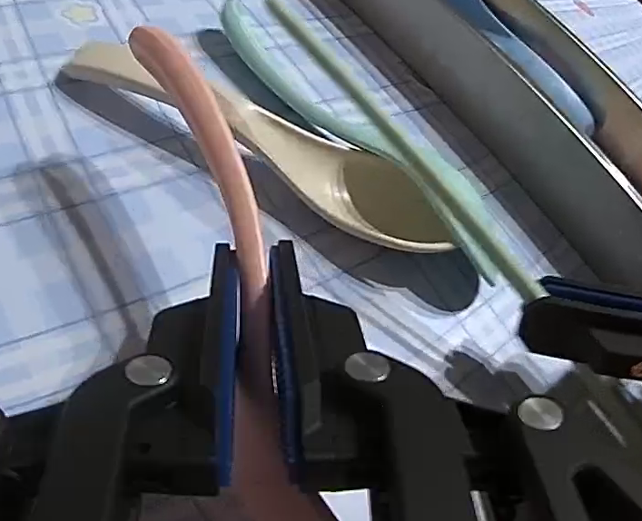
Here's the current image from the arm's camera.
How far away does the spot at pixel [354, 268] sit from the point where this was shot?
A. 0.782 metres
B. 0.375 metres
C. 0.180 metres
C. 0.180 metres

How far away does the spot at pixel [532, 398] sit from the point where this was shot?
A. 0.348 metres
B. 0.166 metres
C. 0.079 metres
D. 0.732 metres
C. 0.079 metres

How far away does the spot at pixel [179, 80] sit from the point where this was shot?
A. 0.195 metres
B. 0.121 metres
B. 0.121 metres

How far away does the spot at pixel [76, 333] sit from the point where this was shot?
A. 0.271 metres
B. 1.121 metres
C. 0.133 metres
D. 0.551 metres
C. 0.133 metres

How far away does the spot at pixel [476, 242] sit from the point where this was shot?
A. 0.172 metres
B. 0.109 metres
A. 0.172 metres

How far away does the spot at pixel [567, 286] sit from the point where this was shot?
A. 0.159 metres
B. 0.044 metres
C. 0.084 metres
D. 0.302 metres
A. 0.159 metres

